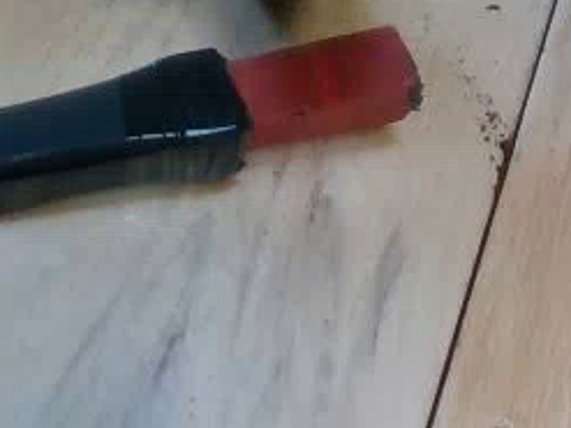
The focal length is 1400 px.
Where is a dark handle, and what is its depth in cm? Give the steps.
Location: (169, 123)
Endpoints: (89, 86), (110, 188)
Apparent size = √((110 − 89)² + (188 − 86)²) = 104 px
Real size ≈ 2.5 cm
Distance = focal length × real size / apparent size = 1400 × 2.5 / 104 = 33.7 cm
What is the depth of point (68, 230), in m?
0.35
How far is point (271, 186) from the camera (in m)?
0.36
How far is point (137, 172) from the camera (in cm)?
34.2
